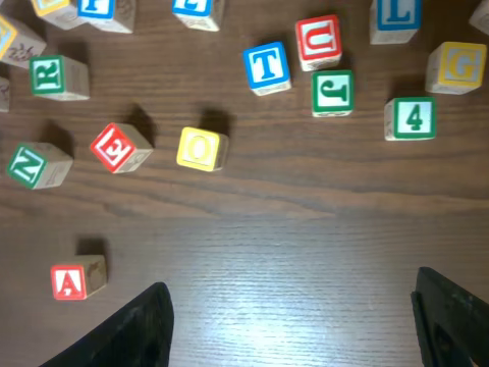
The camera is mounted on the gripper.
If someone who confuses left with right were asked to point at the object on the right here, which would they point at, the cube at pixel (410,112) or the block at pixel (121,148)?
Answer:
the block
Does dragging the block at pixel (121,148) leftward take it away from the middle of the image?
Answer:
yes
